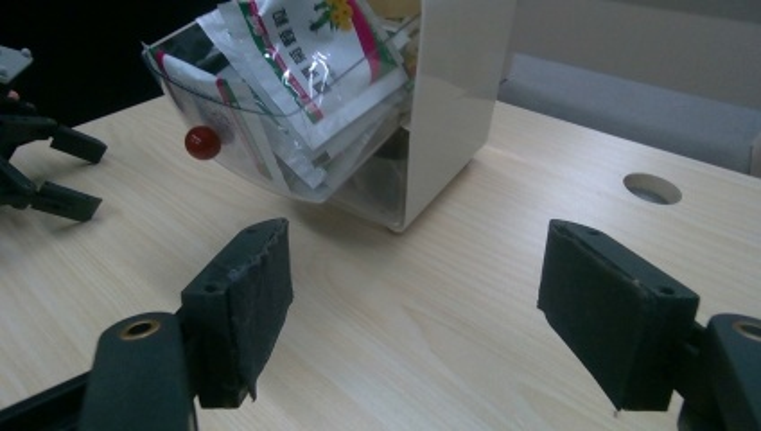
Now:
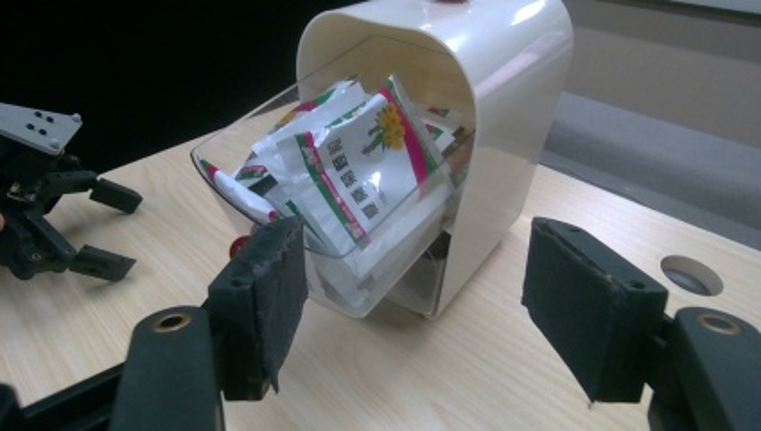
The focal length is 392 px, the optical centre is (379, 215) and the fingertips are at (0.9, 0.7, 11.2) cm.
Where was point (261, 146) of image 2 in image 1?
[206, 20]
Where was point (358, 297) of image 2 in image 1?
[314, 177]
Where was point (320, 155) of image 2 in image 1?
[265, 25]
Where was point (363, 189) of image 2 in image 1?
[313, 67]
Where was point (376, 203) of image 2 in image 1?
[327, 82]
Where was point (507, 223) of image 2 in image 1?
[471, 145]
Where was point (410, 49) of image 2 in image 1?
out of view
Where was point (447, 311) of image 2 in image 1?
[416, 227]
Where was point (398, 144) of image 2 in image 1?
[346, 25]
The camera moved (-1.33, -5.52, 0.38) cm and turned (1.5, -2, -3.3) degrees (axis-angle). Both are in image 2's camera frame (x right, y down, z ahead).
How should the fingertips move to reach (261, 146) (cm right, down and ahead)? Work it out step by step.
Match in image 1: (206, 20)
Lens distortion: small
Corrected for the turn = (206, 20) rotated by (-1.5, 2, 3.3) degrees = (235, 26)
Shift in y = 26 - 146 = -120 px
Pixels from centre = 26 - 215 = -189 px
Depth = (focal length · move down - pixels from centre · move ahead) / shift = (392 · (-5.52) - (-189) · 0.38) / (-120) = (-2163.84 - (-71.82)) / (-120) = -2092.02 / (-120) = 17.4 cm
Right of the camera = (x - centre x) · depth / focal length = (261 - 379) · 17.4 / 392 = -5.2 cm
Down from the camera = (y - centre y) · depth / focal length = (146 - 215) · 17.4 / 392 = -3.1 cm
Offset = (right, down, depth) - fingertips = (-5.2, -3.1, 17.4) - (0.9, 0.7, 11.2) = (-6.1, -3.8, 6.2) cm
Would closing now pinch that exact spot? no
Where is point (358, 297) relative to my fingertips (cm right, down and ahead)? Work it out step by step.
Match in image 1: (314, 177)
Lens distortion: small
Corrected for the turn = (314, 177) rotated by (-1.5, 2, 3.3) degrees = (330, 184)
Shift in y = 184 - 297 = -113 px
Pixels from centre = 184 - 215 = -31 px
Depth = (focal length · move down - pixels from centre · move ahead) / shift = (392 · (-5.52) - (-31) · 0.38) / (-113) = (-2163.84 - (-11.78)) / (-113) = -2152.06 / (-113) = 19.0 cm
Right of the camera = (x - centre x) · depth / focal length = (358 - 379) · 19.0 / 392 = -1.0 cm
Down from the camera = (y - centre y) · depth / focal length = (297 - 215) · 19.0 / 392 = 4.0 cm
Offset = (right, down, depth) - fingertips = (-1.0, 4.0, 19.0) - (0.9, 0.7, 11.2) = (-1.9, 3.3, 7.8) cm
Would closing now pinch that exact spot? no
